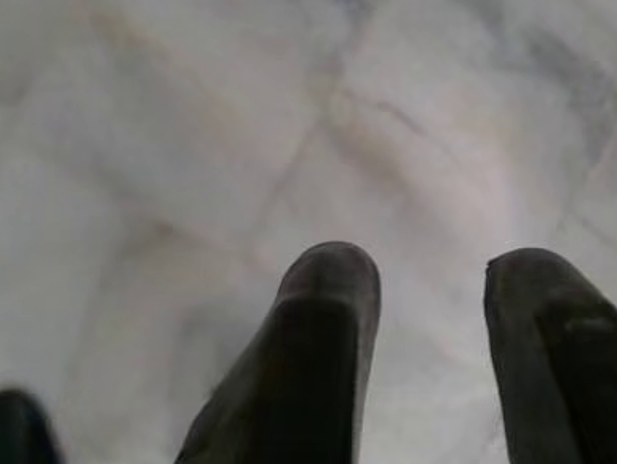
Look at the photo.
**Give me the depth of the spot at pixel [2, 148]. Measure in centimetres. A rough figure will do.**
That's 70 cm.

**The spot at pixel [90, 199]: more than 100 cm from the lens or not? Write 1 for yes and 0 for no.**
0

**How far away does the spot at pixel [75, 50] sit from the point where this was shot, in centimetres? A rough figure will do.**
Close to 70 cm.

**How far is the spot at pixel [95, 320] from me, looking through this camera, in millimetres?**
699 mm.

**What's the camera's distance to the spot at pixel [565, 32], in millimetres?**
It's 675 mm away.

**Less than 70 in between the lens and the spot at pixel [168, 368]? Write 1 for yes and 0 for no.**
1

